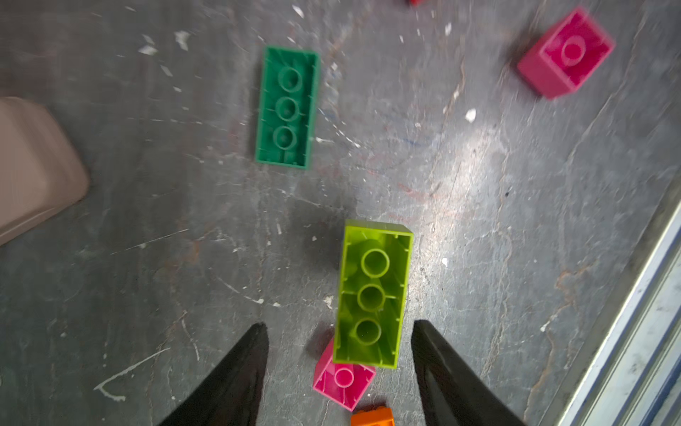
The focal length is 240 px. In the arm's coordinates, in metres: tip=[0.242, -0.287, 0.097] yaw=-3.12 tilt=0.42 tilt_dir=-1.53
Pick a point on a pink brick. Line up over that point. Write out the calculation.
Pink brick: at (344, 377)
Where the gripper would land: (340, 312)
Gap right in the image: about 0.003 m
Gap up in the image: about -0.062 m
Image right, in the arm's axes = (cos(yaw), sin(yaw)) = (cos(-3.12), sin(-3.12)) = (-1.000, -0.022)
Image up, in the arm's axes = (-sin(yaw), cos(yaw)) = (0.022, -1.000)
Move = gap right * image right + gap up * image up = 0.003 * (-1.000, -0.022) + (-0.062) * (0.022, -1.000) = (-0.004, 0.062) m
New position = tip + move = (0.242, -0.287) + (-0.004, 0.062) = (0.238, -0.225) m
Distance to move = sqrt((-0.004)^2 + 0.062^2) = 0.062 m
Lined up before moving (within 0.02 m)? 0.062 >= 0.02, so no
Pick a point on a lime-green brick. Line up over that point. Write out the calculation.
Lime-green brick: at (372, 295)
Where the gripper would land: (340, 312)
Gap right in the image: about 0.016 m
Gap up in the image: about 0.008 m
Image right, in the arm's axes = (cos(yaw), sin(yaw)) = (cos(-3.12), sin(-3.12)) = (-1.000, -0.022)
Image up, in the arm's axes = (-sin(yaw), cos(yaw)) = (0.022, -1.000)
Move = gap right * image right + gap up * image up = 0.016 * (-1.000, -0.022) + 0.008 * (0.022, -1.000) = (-0.016, -0.008) m
New position = tip + move = (0.242, -0.287) + (-0.016, -0.008) = (0.226, -0.295) m
Distance to move = sqrt((-0.016)^2 + (-0.008)^2) = 0.018 m
Lined up before moving (within 0.02 m)? 0.018 < 0.02, so yes
